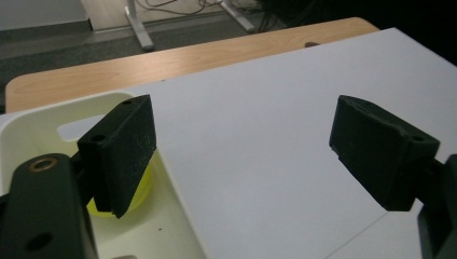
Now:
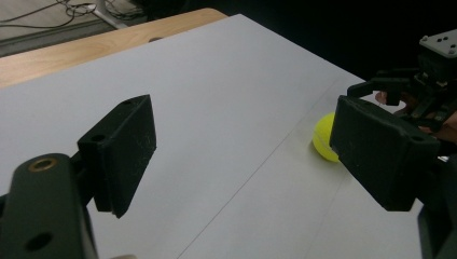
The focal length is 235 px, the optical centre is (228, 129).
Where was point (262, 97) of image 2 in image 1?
[419, 121]
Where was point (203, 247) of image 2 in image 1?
[368, 240]
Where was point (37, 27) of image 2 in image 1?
[176, 13]
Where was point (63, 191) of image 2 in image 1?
on the gripper
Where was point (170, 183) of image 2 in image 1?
[338, 178]
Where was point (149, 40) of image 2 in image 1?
[304, 44]
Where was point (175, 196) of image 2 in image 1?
[342, 190]
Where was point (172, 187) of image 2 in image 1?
[340, 181]
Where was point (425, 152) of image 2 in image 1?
on the gripper
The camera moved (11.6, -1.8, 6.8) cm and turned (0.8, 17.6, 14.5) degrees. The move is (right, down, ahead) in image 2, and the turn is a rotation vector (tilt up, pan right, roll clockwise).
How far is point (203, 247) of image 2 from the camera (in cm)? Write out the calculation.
In image 1: (368, 240)
Lens distortion: small
Without the rotation = (368, 240) rotated by (-0.8, -17.6, -14.5) degrees = (304, 204)
Shift in x = 304 - 203 = 101 px
Pixels from centre = 304 - 228 = 76 px
Depth = (focal length * move right - pixels from centre * move ahead) / shift = (235 * 11.6 - 76 * 6.8) / 101 = (2726 - 516.8) / 101 = 2209.2 / 101 = 21.9 cm
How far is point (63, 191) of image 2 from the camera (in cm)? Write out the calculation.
In image 1: it moves with the camera, so can't triangulate
Estimated depth ≈ 5.6 cm
